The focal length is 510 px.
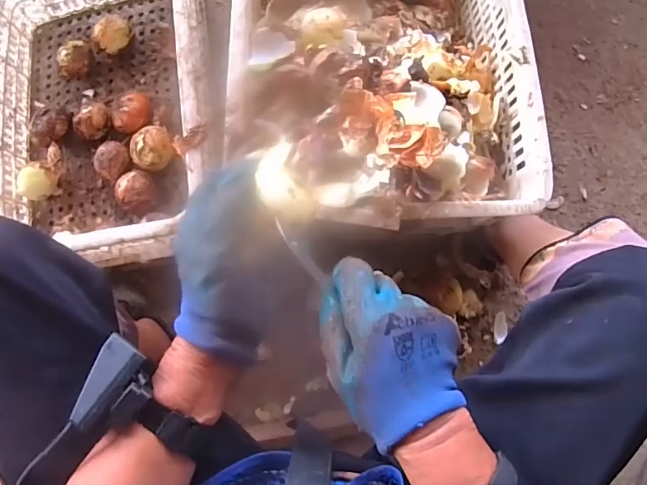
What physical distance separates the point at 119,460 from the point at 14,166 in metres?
0.577

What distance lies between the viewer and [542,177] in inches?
19.89

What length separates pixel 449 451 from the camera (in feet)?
1.007

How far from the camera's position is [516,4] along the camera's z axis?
526mm

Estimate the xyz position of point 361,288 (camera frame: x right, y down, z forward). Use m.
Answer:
(0.025, 0.030, 0.330)

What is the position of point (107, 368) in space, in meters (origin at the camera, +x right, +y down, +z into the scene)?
(-0.142, 0.082, 0.305)

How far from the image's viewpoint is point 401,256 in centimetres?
75.0

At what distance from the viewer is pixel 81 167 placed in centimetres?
73.5

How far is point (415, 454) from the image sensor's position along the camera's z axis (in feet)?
1.016

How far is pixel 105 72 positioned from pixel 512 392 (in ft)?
2.485

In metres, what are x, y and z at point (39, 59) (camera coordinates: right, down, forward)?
(-0.486, -0.335, 0.745)

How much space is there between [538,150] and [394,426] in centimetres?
34.5

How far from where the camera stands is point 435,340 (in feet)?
1.062

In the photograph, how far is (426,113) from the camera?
515 millimetres

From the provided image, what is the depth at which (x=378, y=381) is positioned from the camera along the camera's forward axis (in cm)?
32.0

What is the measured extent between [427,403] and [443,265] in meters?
0.447
